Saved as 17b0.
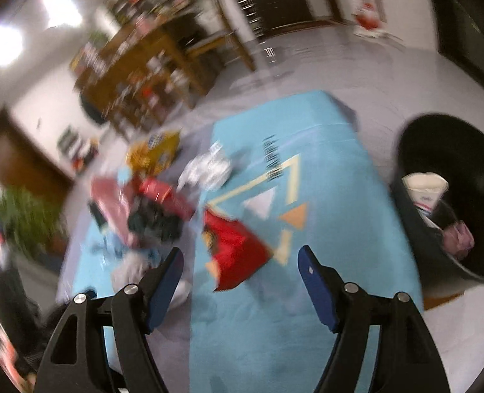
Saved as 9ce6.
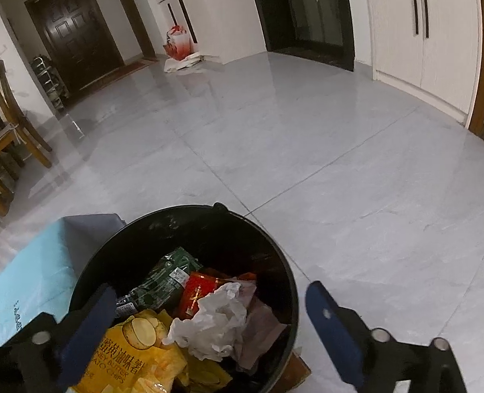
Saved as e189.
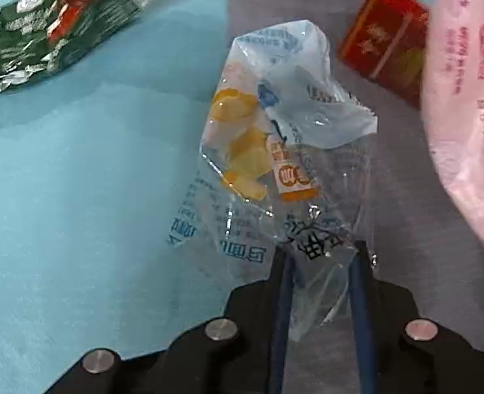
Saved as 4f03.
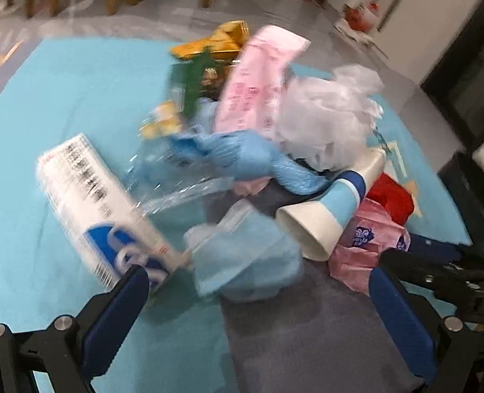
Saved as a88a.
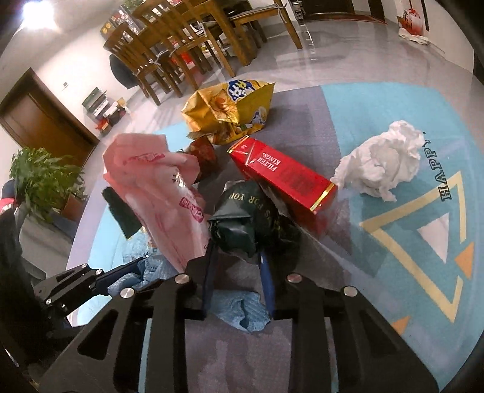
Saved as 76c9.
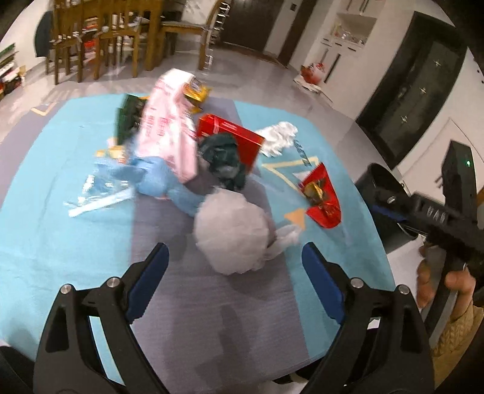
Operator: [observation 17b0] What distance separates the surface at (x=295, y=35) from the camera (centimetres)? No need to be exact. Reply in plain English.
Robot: I'd say 195 cm.
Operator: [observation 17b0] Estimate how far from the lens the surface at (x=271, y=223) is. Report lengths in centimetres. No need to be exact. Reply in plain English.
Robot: Approximately 20 cm.
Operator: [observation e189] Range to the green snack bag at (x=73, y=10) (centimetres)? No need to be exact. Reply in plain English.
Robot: 18 cm, roughly.
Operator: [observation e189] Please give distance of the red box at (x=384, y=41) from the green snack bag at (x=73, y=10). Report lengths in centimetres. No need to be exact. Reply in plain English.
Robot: Approximately 18 cm.
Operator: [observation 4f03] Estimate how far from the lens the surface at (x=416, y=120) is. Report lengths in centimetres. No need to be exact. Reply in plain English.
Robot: About 140 cm.
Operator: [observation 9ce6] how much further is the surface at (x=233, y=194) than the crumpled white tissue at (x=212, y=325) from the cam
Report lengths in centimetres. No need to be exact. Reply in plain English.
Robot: 60 cm farther.
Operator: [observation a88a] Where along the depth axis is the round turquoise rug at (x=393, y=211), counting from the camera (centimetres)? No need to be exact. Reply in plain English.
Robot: The depth is 11 cm.
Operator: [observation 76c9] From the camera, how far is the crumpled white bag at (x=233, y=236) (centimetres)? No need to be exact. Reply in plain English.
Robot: Approximately 15 cm.
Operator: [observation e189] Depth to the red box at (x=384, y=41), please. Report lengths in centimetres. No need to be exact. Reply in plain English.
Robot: Looks like 21 cm.
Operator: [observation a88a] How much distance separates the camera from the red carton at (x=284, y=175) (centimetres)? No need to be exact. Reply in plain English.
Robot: 12 cm or so.
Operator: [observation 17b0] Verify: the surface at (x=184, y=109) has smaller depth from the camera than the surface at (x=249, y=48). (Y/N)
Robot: Y.
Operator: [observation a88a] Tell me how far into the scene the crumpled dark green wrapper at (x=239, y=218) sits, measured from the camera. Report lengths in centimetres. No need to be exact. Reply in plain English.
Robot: 11 cm, roughly.
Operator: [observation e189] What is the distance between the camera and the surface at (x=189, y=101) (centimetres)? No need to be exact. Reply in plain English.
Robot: It's 20 cm away.
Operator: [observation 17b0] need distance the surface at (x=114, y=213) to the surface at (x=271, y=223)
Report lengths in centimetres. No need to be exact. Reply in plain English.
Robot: Estimated: 24 cm.
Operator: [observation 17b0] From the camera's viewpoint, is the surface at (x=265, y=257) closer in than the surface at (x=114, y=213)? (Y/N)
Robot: Y.
